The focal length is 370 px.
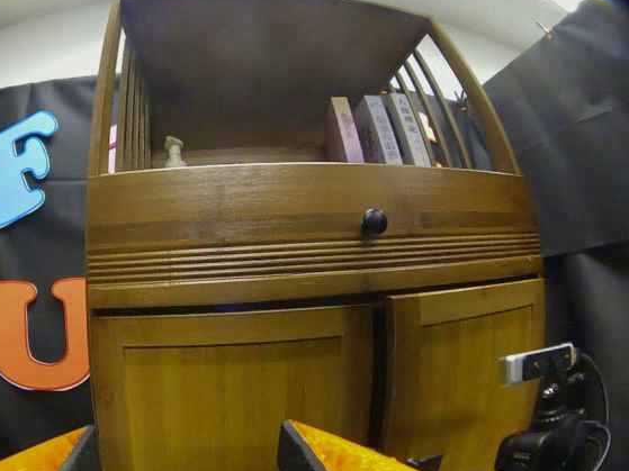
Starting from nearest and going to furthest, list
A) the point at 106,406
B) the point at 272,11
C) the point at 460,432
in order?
the point at 106,406
the point at 460,432
the point at 272,11

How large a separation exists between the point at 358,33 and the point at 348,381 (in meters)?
0.604

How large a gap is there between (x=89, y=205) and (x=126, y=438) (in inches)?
8.87

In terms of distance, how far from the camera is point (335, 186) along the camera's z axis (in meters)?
0.307

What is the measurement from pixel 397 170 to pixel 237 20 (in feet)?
1.302

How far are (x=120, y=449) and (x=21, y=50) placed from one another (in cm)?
169.1

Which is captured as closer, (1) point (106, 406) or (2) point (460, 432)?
(1) point (106, 406)

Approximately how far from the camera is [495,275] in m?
0.338

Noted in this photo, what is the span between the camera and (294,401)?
0.270 m

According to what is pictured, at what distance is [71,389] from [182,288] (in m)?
0.510

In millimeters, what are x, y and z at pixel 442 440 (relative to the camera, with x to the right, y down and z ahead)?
(146, 213, 287)

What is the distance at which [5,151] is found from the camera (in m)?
0.562

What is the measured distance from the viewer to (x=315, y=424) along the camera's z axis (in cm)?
27.2

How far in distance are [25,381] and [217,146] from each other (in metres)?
0.652

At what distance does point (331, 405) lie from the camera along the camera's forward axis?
279 mm

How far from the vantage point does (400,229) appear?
31.6 cm

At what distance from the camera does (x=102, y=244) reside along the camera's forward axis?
24.2cm

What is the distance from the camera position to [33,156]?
0.584 metres

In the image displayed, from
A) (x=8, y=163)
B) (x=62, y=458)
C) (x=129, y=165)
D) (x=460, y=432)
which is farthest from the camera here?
(x=8, y=163)

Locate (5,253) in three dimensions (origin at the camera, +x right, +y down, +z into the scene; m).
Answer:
(-0.594, 0.025, 0.510)

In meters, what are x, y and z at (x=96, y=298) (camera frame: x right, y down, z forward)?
(-0.163, 0.053, 0.230)

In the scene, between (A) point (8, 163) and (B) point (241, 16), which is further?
(A) point (8, 163)

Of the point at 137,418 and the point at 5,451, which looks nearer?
the point at 137,418
